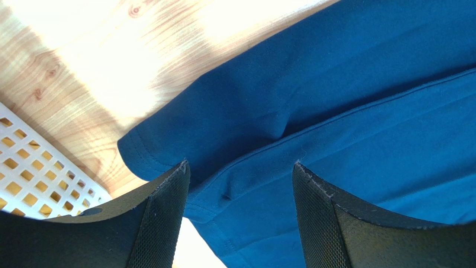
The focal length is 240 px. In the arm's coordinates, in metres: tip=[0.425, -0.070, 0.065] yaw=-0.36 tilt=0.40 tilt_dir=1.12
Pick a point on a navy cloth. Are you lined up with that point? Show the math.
Navy cloth: at (346, 98)
Where the gripper would land: (238, 130)
Error right in the picture ≈ 0.084 m
Error up in the picture ≈ 0.026 m
Picture right, in the arm's axes = (cos(yaw), sin(yaw)) = (cos(-0.36), sin(-0.36)) = (0.936, -0.352)
Picture up, in the arm's axes = (-sin(yaw), cos(yaw)) = (0.352, 0.936)
Move = error right · picture right + error up · picture up = 0.084 · (0.936, -0.352) + 0.026 · (0.352, 0.936) = (0.088, -0.005) m
Goal = tip + move = (0.425, -0.070) + (0.088, -0.005) = (0.513, -0.075) m
Length of the move = √(0.088² + (-0.005)²) = 0.088 m
Lined up (within 0.02 m)? 0.088 ≥ 0.02, so no
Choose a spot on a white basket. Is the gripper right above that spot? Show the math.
White basket: at (48, 190)
Where the gripper would land: (238, 130)
Error right in the picture ≈ -0.125 m
Error up in the picture ≈ -0.018 m
Picture right, in the arm's axes = (cos(yaw), sin(yaw)) = (cos(-0.36), sin(-0.36)) = (0.936, -0.352)
Picture up, in the arm's axes = (-sin(yaw), cos(yaw)) = (0.352, 0.936)
Move = error right · picture right + error up · picture up = -0.125 · (0.936, -0.352) + (-0.018) · (0.352, 0.936) = (-0.123, 0.027) m
Goal = tip + move = (0.425, -0.070) + (-0.123, 0.027) = (0.302, -0.043) m
Length of the move = √((-0.123)² + 0.027²) = 0.126 m
Lined up (within 0.02 m)? 0.126 ≥ 0.02, so no
